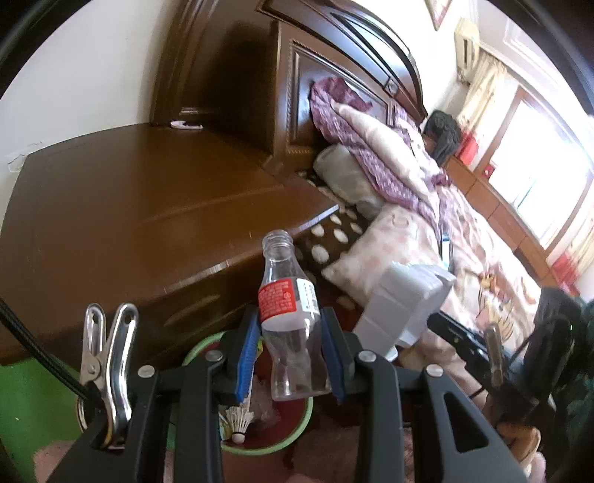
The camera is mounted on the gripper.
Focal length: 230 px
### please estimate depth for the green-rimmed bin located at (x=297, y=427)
319 millimeters

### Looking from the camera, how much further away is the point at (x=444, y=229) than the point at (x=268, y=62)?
142 millimeters

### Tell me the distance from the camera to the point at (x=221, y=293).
312 millimeters

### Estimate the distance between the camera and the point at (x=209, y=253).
190 millimeters

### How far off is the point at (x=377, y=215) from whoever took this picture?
444 millimeters

